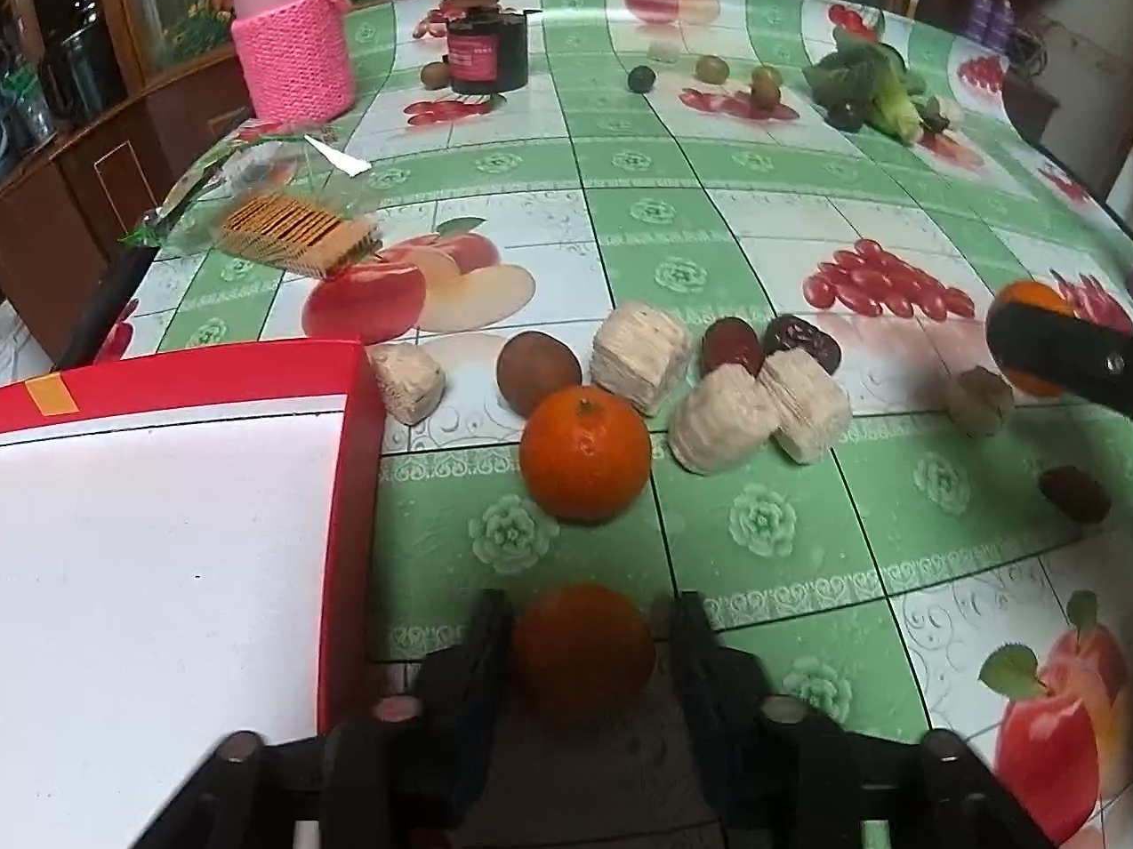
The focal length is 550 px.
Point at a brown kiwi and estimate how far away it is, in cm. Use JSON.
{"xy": [540, 372], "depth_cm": 14.4}
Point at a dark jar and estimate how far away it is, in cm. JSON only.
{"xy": [486, 45], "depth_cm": 28.2}
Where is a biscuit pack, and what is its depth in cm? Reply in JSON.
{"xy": [295, 228], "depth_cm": 20.0}
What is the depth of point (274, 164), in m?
0.26
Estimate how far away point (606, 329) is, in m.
0.15
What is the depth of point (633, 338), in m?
0.14
